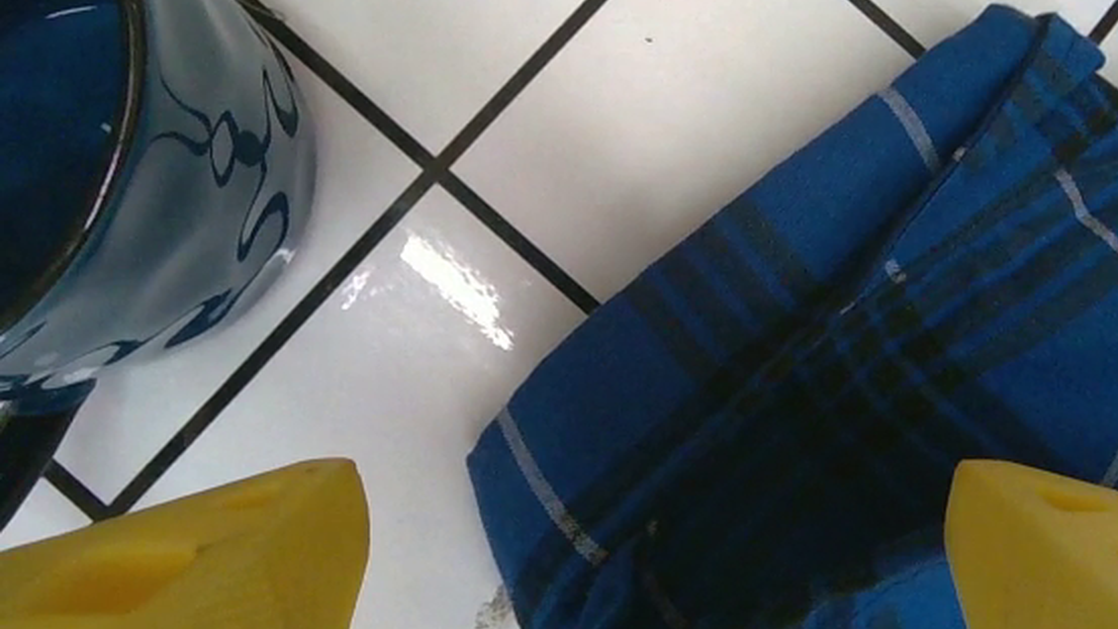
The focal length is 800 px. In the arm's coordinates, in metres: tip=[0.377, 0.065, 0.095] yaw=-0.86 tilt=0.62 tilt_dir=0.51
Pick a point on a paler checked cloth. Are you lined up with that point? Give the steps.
Paler checked cloth: at (1021, 265)
Spot straight below the gripper: (605, 427)
Offset right in the picture ≈ 0.091 m
Offset up in the picture ≈ 0.034 m
Picture right, in the arm's axes = (cos(yaw), sin(yaw)) = (cos(-0.86), sin(-0.86)) = (0.652, -0.758)
Picture up, in the arm's axes = (-sin(yaw), cos(yaw)) = (0.758, 0.652)
Move = offset right × picture right + offset up × picture up = 0.091 × (0.652, -0.758) + 0.034 × (0.758, 0.652) = (0.085, -0.047) m
New position = tip + move = (0.377, 0.065) + (0.085, -0.047) = (0.462, 0.018) m
Distance to move = √(0.085² + (-0.047)²) = 0.097 m
Lined up (within 0.02 m)? 0.097 ≥ 0.02, so no
